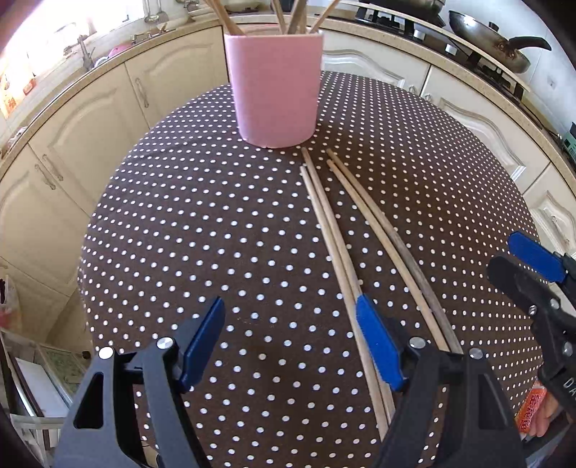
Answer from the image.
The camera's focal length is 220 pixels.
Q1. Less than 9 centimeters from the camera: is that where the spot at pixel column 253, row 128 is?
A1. no

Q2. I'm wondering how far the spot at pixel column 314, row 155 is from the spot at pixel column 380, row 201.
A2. about 7.1 centimeters

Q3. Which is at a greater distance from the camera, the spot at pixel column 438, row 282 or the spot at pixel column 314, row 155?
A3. the spot at pixel column 314, row 155

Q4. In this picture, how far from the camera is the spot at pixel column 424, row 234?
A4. about 15.6 centimeters

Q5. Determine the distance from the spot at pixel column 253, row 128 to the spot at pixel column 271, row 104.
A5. about 3.1 centimeters

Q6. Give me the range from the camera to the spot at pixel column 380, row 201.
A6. about 17.1 centimeters

